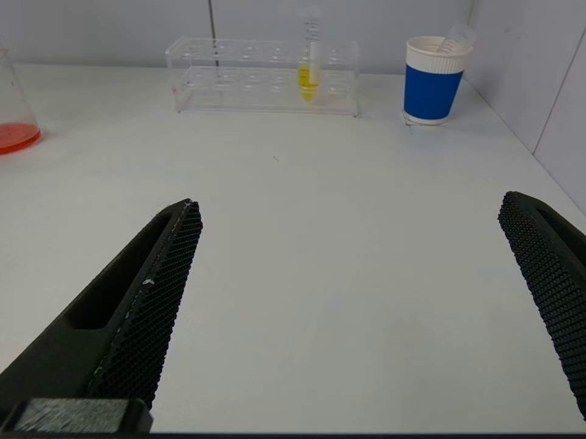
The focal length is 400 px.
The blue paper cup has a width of 6 centimeters.
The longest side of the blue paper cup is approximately 11 centimeters.
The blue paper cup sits 45 centimeters from the camera.
